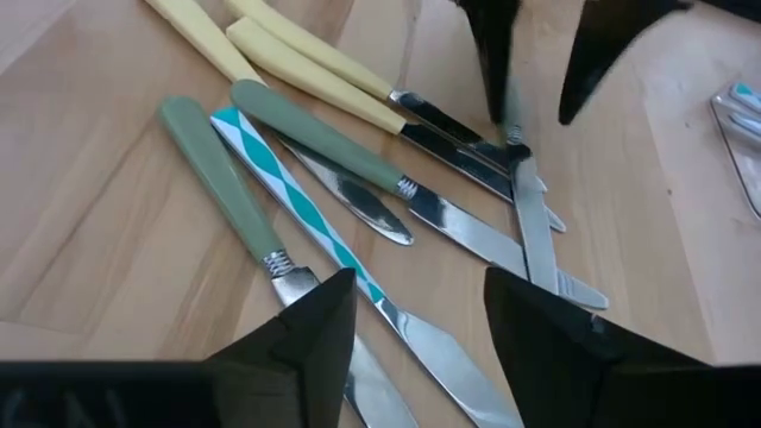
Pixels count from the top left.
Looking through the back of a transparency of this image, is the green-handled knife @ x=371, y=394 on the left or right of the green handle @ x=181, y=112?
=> left
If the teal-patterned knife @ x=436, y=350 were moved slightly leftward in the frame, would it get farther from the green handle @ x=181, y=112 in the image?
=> no
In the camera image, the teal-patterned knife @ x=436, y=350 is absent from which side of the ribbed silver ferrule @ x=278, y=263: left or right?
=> left
